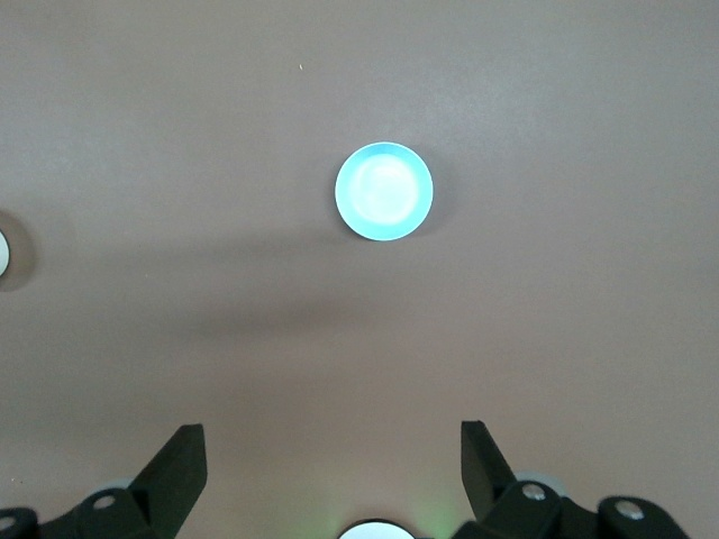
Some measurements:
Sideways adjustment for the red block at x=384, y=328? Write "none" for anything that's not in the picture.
none
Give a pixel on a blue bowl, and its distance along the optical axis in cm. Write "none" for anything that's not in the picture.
x=383, y=190, 56.1 cm
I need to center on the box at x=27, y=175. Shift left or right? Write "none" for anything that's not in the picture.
none
